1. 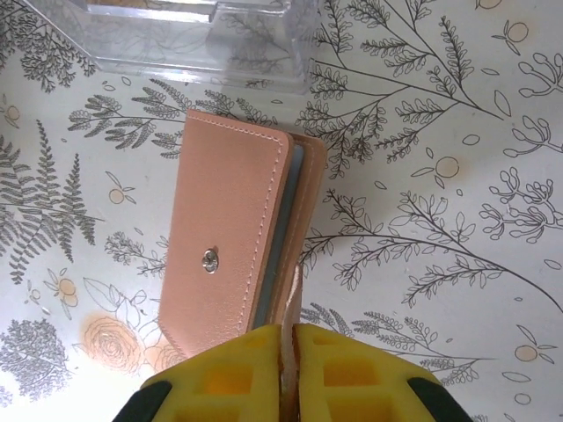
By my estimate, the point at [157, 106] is 6.5 inches from the camera.
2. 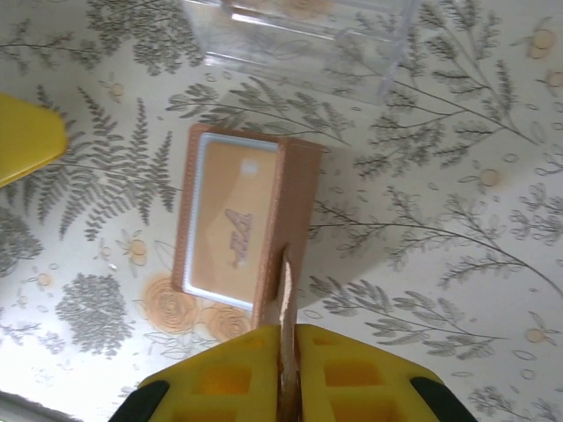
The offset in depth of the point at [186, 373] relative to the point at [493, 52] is -4.1 inches.
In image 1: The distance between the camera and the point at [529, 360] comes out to 5.9 inches.
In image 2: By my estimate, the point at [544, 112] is 6.6 inches from the camera.
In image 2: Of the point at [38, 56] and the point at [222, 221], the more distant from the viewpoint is the point at [38, 56].
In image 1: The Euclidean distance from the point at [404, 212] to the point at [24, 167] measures 7.9 inches.
